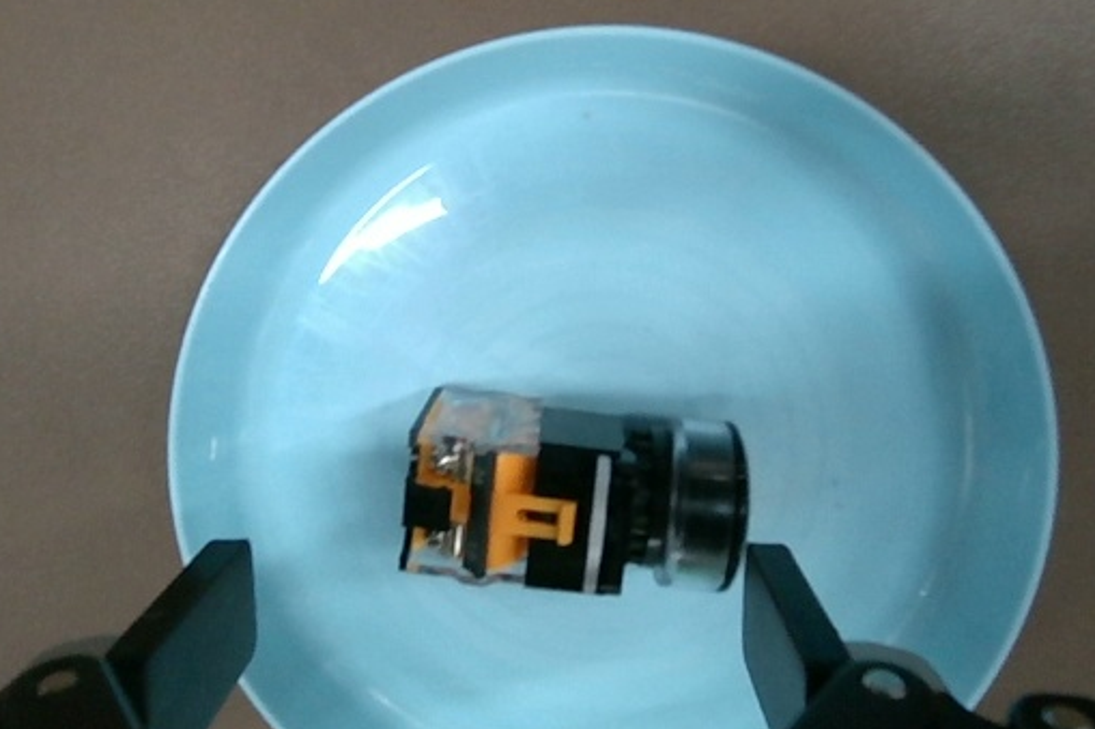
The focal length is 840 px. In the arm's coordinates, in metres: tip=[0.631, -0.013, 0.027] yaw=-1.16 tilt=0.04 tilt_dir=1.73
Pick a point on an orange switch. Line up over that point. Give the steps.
Orange switch: pixel (569, 495)
Where the gripper would land: (498, 588)
Error right in the picture ~ 0.015 m
Error up in the picture ~ 0.021 m
Picture right, in the arm's axes = (cos(yaw), sin(yaw)) = (cos(-1.16), sin(-1.16)) = (0.399, -0.917)
Picture up, in the arm's axes = (-sin(yaw), cos(yaw)) = (0.917, 0.399)
Move = error right * picture right + error up * picture up = 0.015 * (0.399, -0.917) + 0.021 * (0.917, 0.399) = (0.025, -0.005) m
Target = tip + move = (0.631, -0.013) + (0.025, -0.005) = (0.656, -0.018) m
Length of the move = sqrt(0.025**2 + (-0.005)**2) = 0.025 m
Lined up already (within 0.02 m)? 0.025 >= 0.02, so no
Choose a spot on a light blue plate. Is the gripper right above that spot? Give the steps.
Light blue plate: pixel (825, 289)
Where the gripper would land: (498, 588)
Error right in the picture ~ 0.070 m
Error up in the picture ~ 0.057 m
Picture right, in the arm's axes = (cos(yaw), sin(yaw)) = (cos(-1.16), sin(-1.16)) = (0.399, -0.917)
Picture up, in the arm's axes = (-sin(yaw), cos(yaw)) = (0.917, 0.399)
Move = error right * picture right + error up * picture up = 0.070 * (0.399, -0.917) + 0.057 * (0.917, 0.399) = (0.080, -0.041) m
Target = tip + move = (0.631, -0.013) + (0.080, -0.041) = (0.711, -0.054) m
Length of the move = sqrt(0.080**2 + (-0.041)**2) = 0.090 m
Lined up (within 0.02 m)? 0.090 >= 0.02, so no
